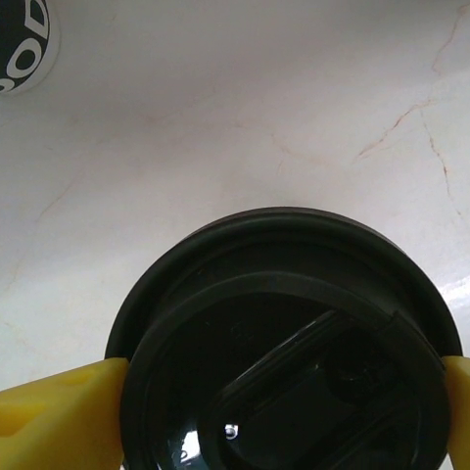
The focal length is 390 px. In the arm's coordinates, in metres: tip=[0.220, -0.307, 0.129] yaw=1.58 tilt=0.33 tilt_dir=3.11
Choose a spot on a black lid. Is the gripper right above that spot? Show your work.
Black lid: pixel (284, 338)
Where the gripper would land: (284, 377)
Gap right in the image ~ 0.000 m
Gap up in the image ~ 0.014 m
Image right, in the arm's axes = (cos(yaw), sin(yaw)) = (cos(1.58), sin(1.58)) = (-0.009, 1.000)
Image up, in the arm's axes = (-sin(yaw), cos(yaw)) = (-1.000, -0.009)
Move = gap right * image right + gap up * image up = 0.000 * (-0.009, 1.000) + 0.014 * (-1.000, -0.009) = (-0.014, 0.000) m
Target = tip + move = (0.220, -0.307) + (-0.014, 0.000) = (0.206, -0.307) m
Distance to move = sqrt((-0.014)**2 + 0.000**2) = 0.014 m
Lined up (within 0.02 m)? 0.014 < 0.02, so yes
